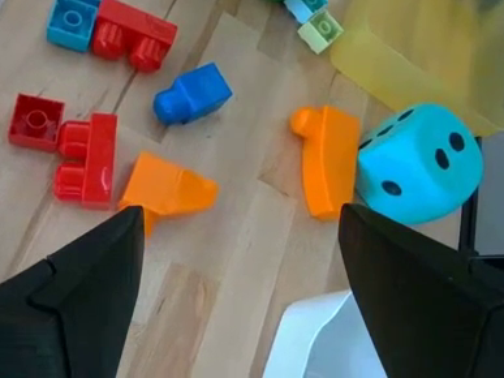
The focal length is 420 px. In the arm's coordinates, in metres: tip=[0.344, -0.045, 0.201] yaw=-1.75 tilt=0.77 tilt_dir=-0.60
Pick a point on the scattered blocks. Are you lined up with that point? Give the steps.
Scattered blocks: at (106, 33)
Where the gripper would land if lowered straight down: (110, 269)
Gap right in the image ≈ -0.020 m
Gap up in the image ≈ 0.174 m
Image right, in the arm's axes = (cos(yaw), sin(yaw)) = (cos(-1.75), sin(-1.75)) = (-0.178, -0.984)
Image up, in the arm's axes = (-sin(yaw), cos(yaw)) = (0.984, -0.178)
Move = gap right × image right + gap up × image up = -0.020 × (-0.178, -0.984) + 0.174 × (0.984, -0.178) = (0.175, -0.011) m
Target = tip + move = (0.344, -0.045) + (0.175, -0.011) = (0.519, -0.056) m
Length of the move = √(0.175² + (-0.011)²) = 0.175 m
Lined up (within 0.02 m)? 0.175 ≥ 0.02, so no
